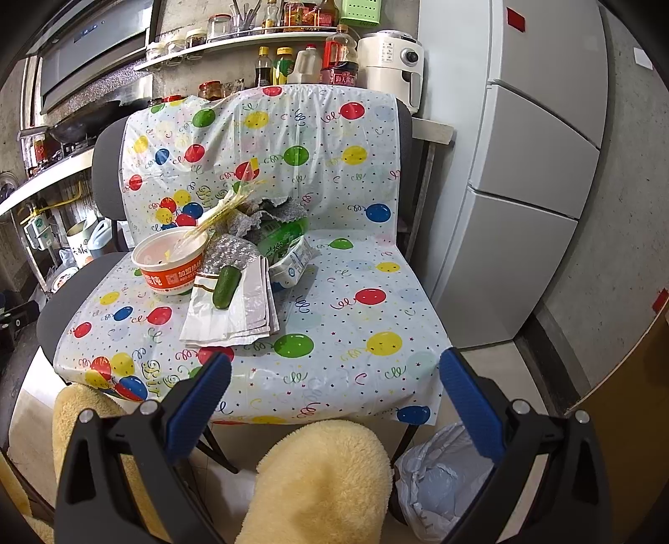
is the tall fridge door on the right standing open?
no, it's shut.
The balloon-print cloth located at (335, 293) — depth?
424 millimetres
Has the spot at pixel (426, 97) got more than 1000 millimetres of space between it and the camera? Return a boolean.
False
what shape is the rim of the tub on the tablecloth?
its rim is round.
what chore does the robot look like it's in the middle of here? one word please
cleaning
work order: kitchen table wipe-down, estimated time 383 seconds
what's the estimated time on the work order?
383 seconds
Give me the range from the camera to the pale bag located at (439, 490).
348 millimetres
